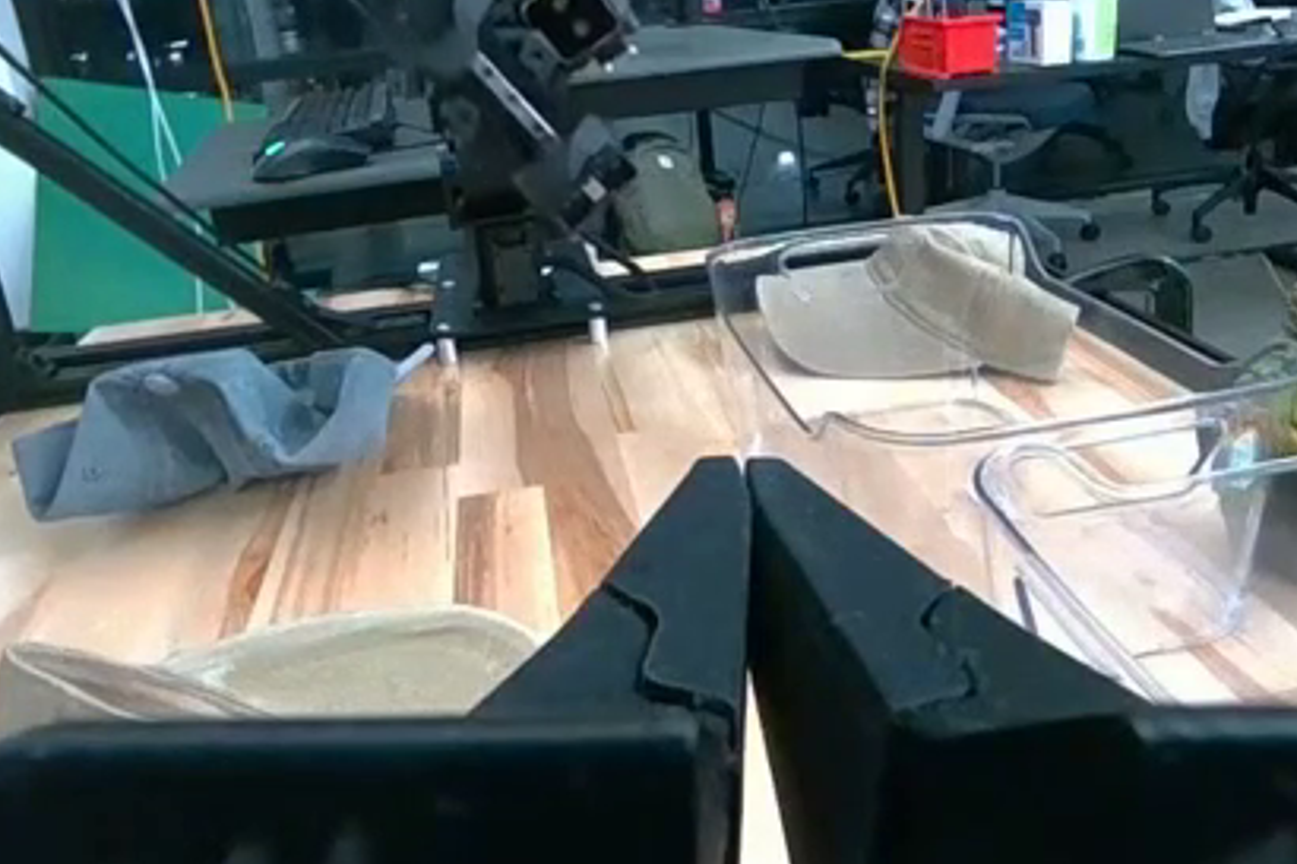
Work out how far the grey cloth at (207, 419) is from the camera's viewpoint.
The z-distance from the camera to the grey cloth at (207, 419) is 531 millimetres.
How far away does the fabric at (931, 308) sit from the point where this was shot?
In camera coordinates, the fabric at (931, 308) has a depth of 628 millimetres.
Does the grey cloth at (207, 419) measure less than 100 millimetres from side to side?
Yes
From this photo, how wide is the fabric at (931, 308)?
The real-world width of the fabric at (931, 308) is close to 92 millimetres.
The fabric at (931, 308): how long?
Physically, the fabric at (931, 308) is about 191 millimetres in length.
